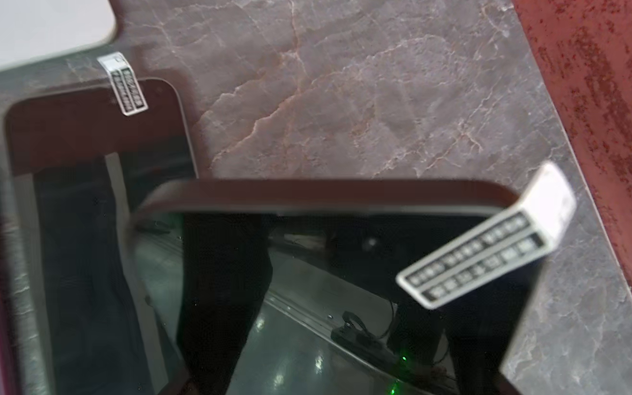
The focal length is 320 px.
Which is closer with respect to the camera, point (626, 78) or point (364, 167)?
point (364, 167)

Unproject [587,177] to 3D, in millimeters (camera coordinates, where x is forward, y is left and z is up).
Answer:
(276, -242, 16)

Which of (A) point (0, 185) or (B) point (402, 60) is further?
(B) point (402, 60)

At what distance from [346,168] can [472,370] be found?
0.119 meters

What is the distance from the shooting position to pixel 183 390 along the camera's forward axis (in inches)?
3.25

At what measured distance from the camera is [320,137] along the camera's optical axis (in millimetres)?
181

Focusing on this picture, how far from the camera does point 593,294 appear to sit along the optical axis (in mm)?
201

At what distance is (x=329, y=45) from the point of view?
19.2 centimetres

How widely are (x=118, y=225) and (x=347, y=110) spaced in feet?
0.413

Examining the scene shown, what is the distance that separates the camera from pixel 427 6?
0.213 m

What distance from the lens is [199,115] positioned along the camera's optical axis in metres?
0.170

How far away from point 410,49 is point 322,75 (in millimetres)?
64

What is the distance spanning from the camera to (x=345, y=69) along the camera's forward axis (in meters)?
0.192

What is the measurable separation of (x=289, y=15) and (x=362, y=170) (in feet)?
0.314

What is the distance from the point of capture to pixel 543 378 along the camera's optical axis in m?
0.184

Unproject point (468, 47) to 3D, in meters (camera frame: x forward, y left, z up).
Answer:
(0.214, -0.104, 0.095)
